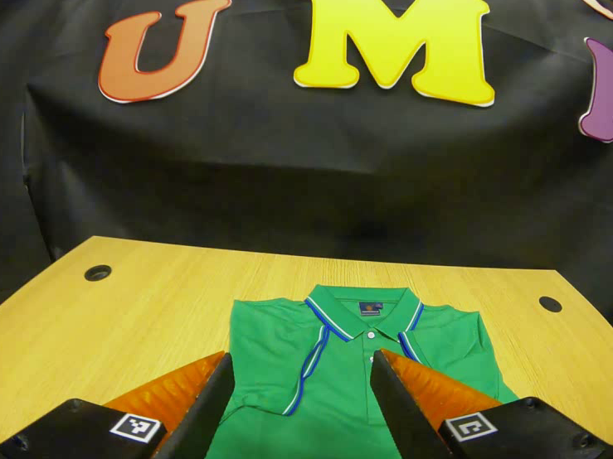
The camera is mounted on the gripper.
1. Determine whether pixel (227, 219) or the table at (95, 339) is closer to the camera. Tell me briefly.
The nearer one is the table at (95, 339).
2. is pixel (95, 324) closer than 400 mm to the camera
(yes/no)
yes
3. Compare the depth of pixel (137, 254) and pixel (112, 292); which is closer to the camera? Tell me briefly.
Pixel (112, 292) is the nearer one.
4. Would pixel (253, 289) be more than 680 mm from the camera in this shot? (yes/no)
no
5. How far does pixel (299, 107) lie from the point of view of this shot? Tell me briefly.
I'd say 363 mm.
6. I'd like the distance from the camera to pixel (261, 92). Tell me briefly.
It's 358 mm away.
